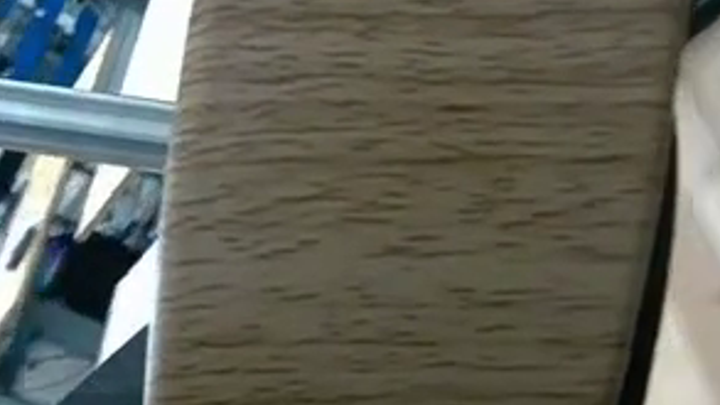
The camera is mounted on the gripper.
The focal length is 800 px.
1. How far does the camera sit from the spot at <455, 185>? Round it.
Around 6 cm
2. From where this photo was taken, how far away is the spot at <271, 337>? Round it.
Around 6 cm
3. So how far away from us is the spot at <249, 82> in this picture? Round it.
Around 6 cm
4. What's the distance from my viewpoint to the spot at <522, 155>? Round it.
Around 7 cm
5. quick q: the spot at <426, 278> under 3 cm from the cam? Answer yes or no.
No
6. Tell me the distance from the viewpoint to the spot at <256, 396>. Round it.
Around 6 cm
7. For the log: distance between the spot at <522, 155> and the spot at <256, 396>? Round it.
Around 3 cm
